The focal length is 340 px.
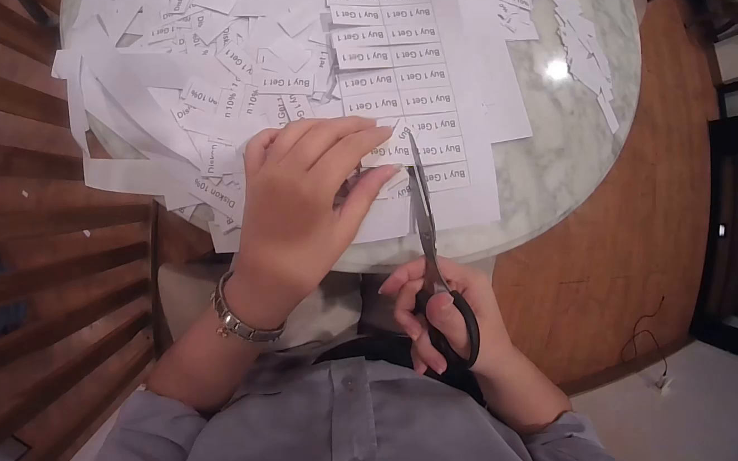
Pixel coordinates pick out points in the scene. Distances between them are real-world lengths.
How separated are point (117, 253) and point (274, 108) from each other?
717 mm

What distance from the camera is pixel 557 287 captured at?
1092 mm

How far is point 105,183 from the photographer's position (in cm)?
22.2

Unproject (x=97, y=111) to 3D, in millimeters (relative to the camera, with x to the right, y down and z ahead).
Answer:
(-219, -93, 202)

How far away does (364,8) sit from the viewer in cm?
21.1

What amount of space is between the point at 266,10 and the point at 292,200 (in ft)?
0.518

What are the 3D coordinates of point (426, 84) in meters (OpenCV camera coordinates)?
(0.044, -0.101, 0.225)

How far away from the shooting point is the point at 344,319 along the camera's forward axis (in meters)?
0.377

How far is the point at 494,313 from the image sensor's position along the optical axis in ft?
0.694

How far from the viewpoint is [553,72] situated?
253mm

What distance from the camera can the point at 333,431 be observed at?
0.718 feet

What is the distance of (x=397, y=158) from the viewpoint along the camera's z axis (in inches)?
8.56

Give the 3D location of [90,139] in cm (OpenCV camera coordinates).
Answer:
(-23.3, -7.1, 21.1)

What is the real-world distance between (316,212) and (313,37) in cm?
14.0

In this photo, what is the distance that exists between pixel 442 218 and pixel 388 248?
4.4cm

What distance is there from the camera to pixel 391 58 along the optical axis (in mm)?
220

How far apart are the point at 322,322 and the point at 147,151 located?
246 mm

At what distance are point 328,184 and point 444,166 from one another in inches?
3.93
